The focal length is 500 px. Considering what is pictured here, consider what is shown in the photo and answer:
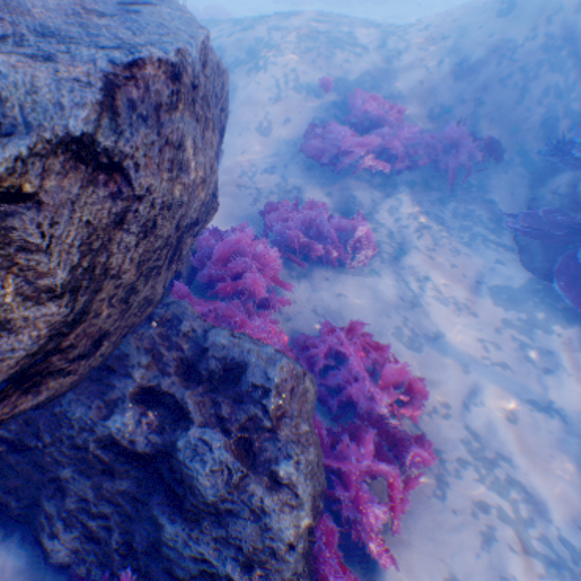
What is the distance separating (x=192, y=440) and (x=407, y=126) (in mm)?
7694

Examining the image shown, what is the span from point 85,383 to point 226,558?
148 cm

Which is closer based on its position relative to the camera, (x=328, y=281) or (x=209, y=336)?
(x=209, y=336)

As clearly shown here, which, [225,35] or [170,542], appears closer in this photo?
[170,542]

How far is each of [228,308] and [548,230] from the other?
211 inches

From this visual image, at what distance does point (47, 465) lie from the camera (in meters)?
3.57

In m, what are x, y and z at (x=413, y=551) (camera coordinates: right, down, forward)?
(0.97, 2.08, 4.42)

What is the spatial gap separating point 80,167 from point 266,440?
2.14 metres

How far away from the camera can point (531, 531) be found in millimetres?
4808

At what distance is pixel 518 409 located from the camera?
5.92 m

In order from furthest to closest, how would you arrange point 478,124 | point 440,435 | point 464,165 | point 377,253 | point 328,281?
point 478,124 → point 464,165 → point 377,253 → point 328,281 → point 440,435

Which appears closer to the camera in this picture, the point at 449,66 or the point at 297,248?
the point at 297,248

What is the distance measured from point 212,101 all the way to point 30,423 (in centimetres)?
355

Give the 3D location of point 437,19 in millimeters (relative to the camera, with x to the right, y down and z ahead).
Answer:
(3406, -6380, 11506)

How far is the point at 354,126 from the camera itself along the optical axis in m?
9.47

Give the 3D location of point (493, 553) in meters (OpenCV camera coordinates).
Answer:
(1.65, 2.14, 4.59)

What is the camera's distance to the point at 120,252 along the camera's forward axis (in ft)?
9.39

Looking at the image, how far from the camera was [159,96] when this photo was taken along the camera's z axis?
316 cm

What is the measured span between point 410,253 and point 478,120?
361 cm

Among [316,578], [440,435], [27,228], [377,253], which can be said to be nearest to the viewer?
[27,228]

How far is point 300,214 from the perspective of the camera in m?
7.50

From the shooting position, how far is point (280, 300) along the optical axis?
630cm

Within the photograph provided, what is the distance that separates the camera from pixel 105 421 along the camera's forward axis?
3.44 metres
